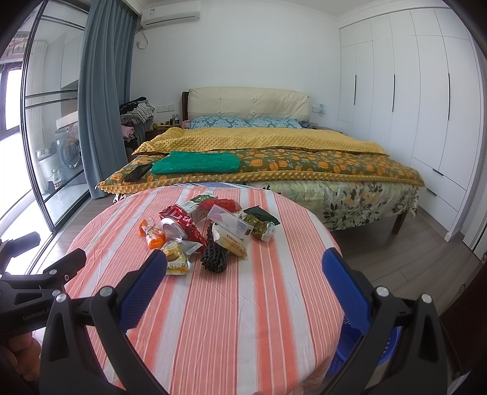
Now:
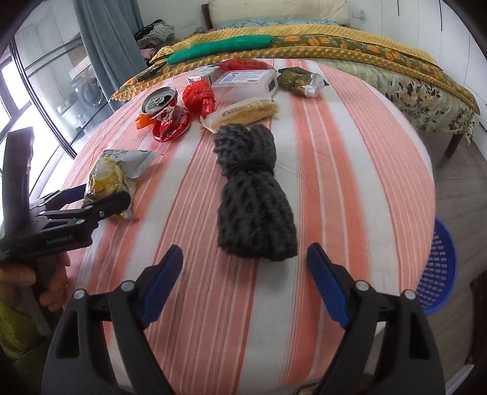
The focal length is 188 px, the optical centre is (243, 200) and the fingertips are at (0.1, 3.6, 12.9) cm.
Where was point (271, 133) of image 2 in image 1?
[238, 278]
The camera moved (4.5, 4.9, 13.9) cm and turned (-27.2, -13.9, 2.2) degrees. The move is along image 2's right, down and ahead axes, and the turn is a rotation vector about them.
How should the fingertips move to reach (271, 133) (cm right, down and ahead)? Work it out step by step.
In image 1: (238, 278)
Lens distortion: too large to triangulate
Estimated depth ≈ 15.3 cm
Right of the camera ≈ 2.4 cm
Down from the camera ≈ -5.8 cm
From the fingertips = (right, down, depth) - fingertips = (2.4, -5.8, 15.3) - (0.1, 3.6, 12.9) = (2.3, -9.4, 2.4) cm
If I closed now, would that point be between the fingertips? no
